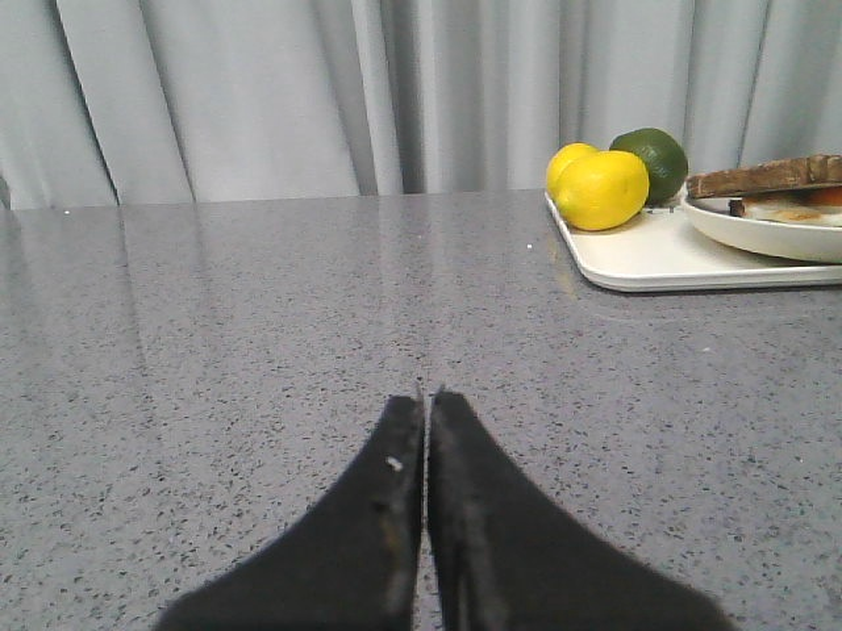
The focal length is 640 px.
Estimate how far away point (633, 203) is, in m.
0.513
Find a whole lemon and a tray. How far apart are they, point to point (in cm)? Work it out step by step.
Whole lemon: at (603, 187), depth ≈ 49.9 cm
Tray: at (655, 253), depth ≈ 47.1 cm
Offset across the image ≈ 6.0 cm
Depth offset = 49.9 - 47.1 = 2.8 cm
Straight-line distance = sqrt(offset across the image^2 + depth offset^2) = sqrt(6.0^2 + 2.8^2) = 6.6 cm
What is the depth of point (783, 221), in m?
0.434
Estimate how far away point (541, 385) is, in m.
0.313
